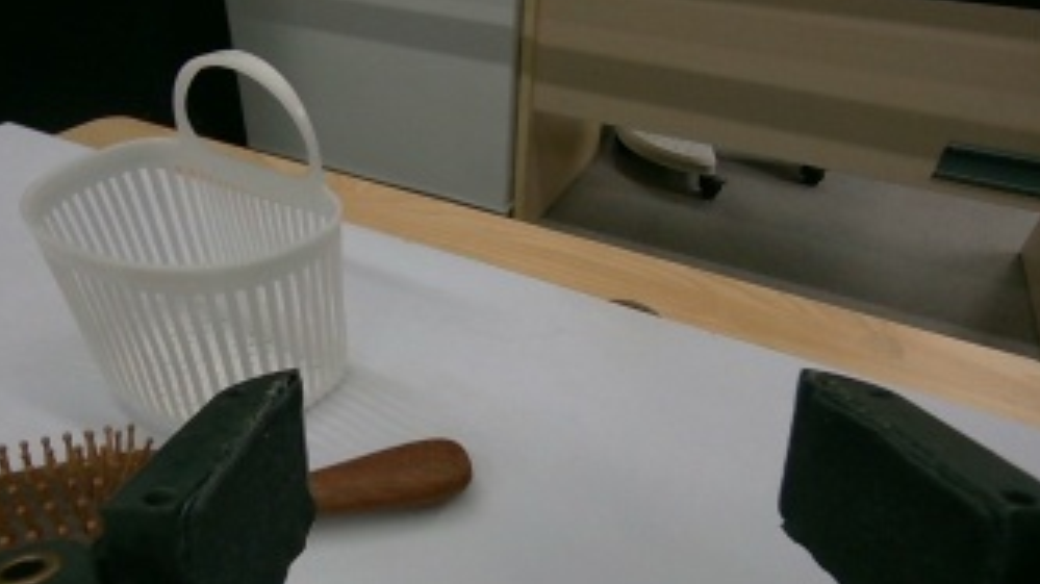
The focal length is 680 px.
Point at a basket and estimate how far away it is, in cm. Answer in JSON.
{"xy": [185, 235], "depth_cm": 35.8}
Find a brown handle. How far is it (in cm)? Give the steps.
Location: (416, 473)
Edge pixels: (386, 451), (397, 506)
Size in pixels = sqrt((397 - 386)^2 + (506 - 451)^2) = 56 px
Real size: about 2.3 cm
Depth = focal length * real size / size in pixels = 680 * 2.3 / 56 = 27.9 cm
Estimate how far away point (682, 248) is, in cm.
161.9
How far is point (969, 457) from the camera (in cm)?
7.3
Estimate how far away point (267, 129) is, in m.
1.78
